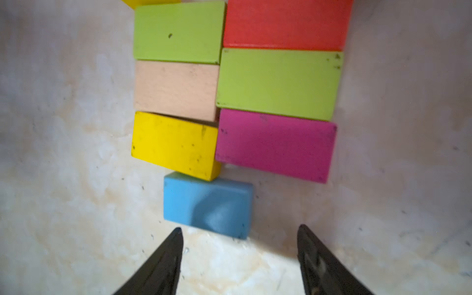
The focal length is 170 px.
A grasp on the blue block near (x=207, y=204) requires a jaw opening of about 2.9cm.
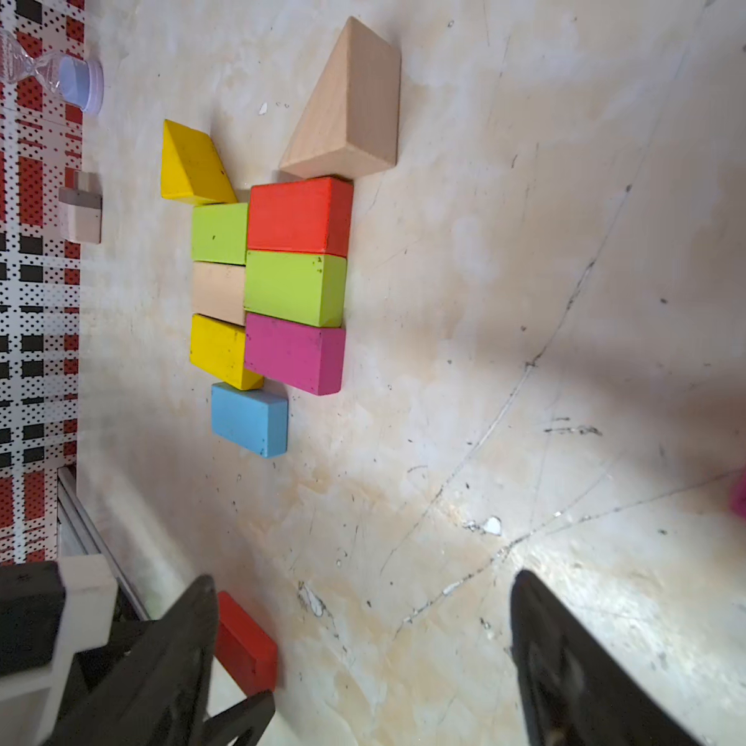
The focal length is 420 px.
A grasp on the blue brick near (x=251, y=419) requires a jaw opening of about 3.1cm.
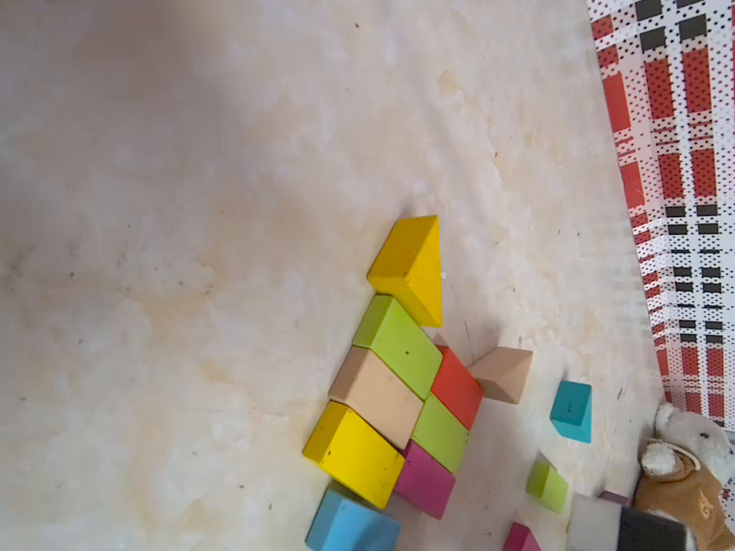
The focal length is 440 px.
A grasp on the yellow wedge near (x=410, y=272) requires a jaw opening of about 3.9cm.
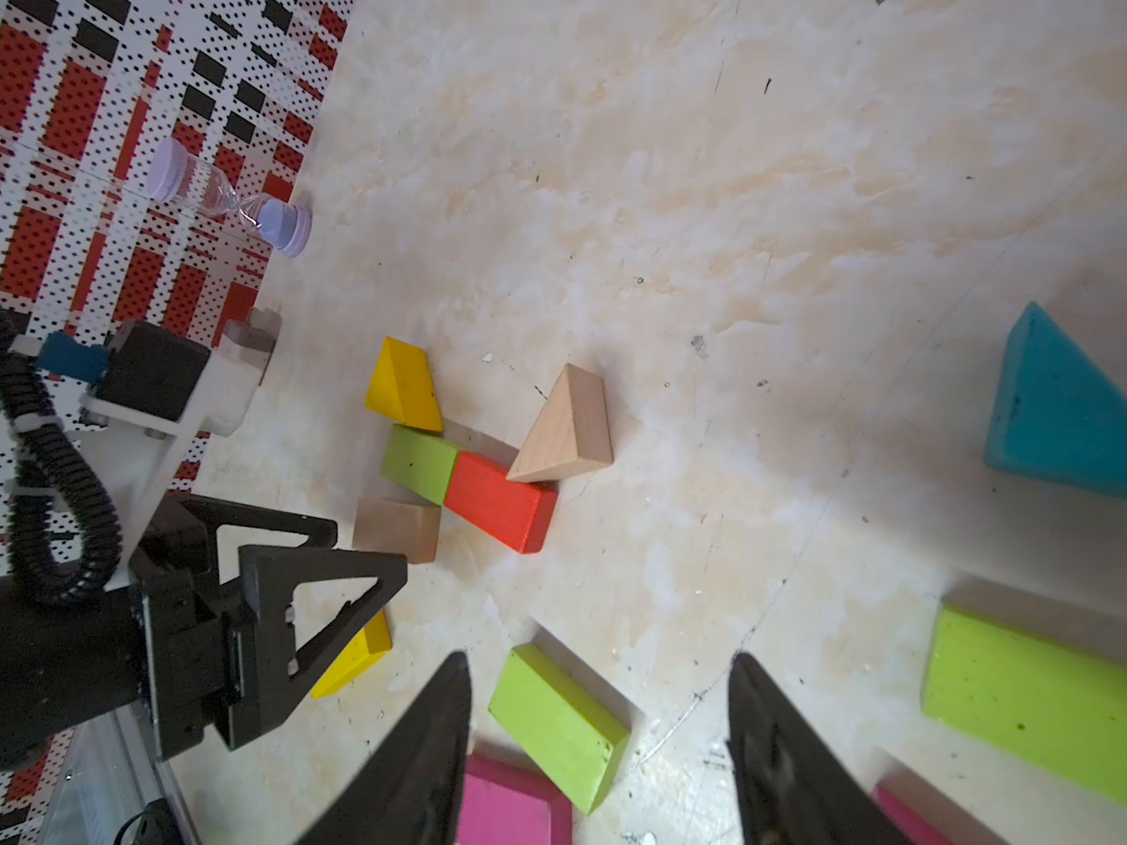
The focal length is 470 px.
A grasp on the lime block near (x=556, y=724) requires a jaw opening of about 3.5cm.
